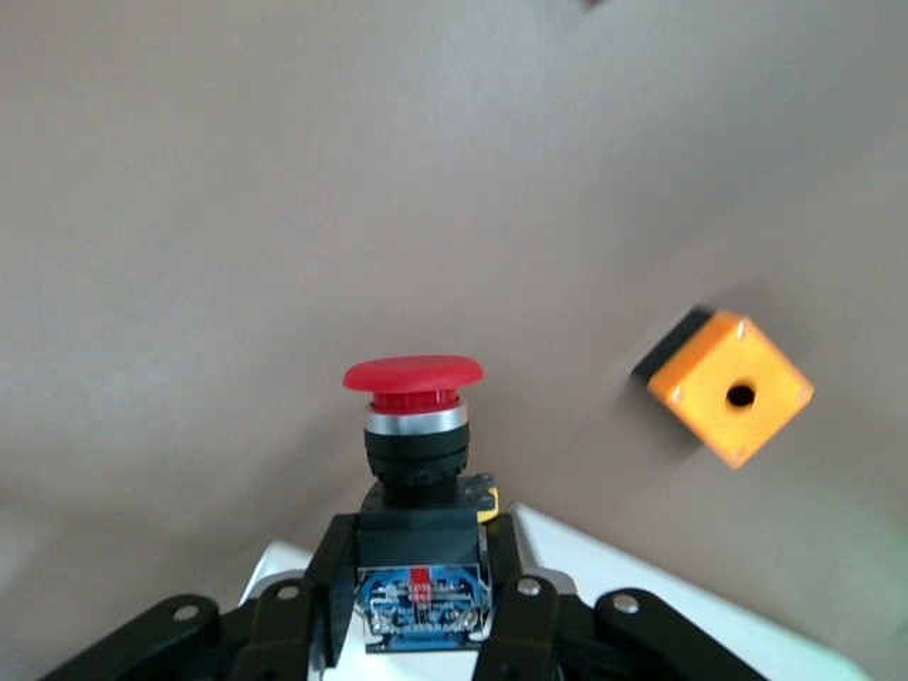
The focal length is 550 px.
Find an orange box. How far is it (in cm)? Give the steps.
Pixel: (728, 388)
Opposite edges: (672, 329), (777, 433)
Span in pixels = √((777 − 672)² + (433 − 329)²) = 148 px
Actual span ≈ 10.0 cm
Distance = focal length × actual span ÷ span in pixels = 550 × 10.0 ÷ 148 = 37.2 cm
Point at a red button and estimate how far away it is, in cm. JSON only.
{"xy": [413, 424], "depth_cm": 15.2}
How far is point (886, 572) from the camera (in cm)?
48.7
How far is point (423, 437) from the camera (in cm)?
15.3
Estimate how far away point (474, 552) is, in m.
0.150
